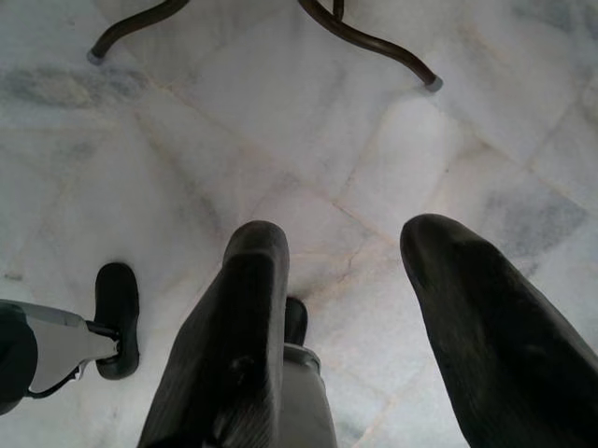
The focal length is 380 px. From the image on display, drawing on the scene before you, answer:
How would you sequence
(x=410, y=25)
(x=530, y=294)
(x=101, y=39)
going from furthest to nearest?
1. (x=410, y=25)
2. (x=101, y=39)
3. (x=530, y=294)

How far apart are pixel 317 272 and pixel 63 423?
1.660 feet

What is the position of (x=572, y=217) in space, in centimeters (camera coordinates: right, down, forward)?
(49.2, -0.7, 67.8)

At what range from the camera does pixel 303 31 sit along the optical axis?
2.304 feet

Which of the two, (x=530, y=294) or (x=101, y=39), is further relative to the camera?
(x=101, y=39)

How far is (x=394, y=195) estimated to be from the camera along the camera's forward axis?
2.220ft

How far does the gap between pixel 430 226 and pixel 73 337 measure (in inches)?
19.45

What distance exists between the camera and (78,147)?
683 millimetres

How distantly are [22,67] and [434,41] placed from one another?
0.767 metres

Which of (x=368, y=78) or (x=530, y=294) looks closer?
(x=530, y=294)

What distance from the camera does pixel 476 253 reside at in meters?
0.075

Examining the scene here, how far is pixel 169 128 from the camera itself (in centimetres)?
68.5

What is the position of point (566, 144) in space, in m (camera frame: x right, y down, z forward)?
(0.491, -0.142, 0.691)

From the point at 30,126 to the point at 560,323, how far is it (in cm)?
84.5

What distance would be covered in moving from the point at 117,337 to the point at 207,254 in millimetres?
194

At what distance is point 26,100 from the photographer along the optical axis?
27.28 inches

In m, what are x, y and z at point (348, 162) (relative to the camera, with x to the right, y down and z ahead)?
(0.090, -0.105, 0.681)

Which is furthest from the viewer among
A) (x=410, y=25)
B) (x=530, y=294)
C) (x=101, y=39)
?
(x=410, y=25)

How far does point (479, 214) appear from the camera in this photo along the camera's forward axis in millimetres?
676

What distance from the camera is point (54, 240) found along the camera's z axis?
67.0 cm

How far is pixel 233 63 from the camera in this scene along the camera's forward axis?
0.696 m

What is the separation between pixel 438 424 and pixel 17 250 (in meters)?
0.796

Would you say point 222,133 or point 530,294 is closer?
point 530,294
